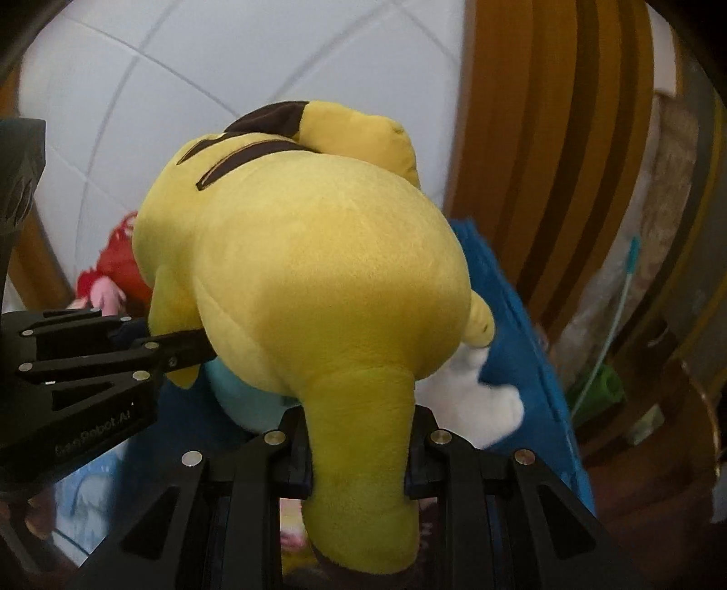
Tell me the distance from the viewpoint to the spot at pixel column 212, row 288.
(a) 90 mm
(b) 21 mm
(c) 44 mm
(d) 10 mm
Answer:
a
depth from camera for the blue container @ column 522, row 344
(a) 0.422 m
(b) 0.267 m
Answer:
b
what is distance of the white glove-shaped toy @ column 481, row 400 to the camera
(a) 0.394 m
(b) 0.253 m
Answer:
b
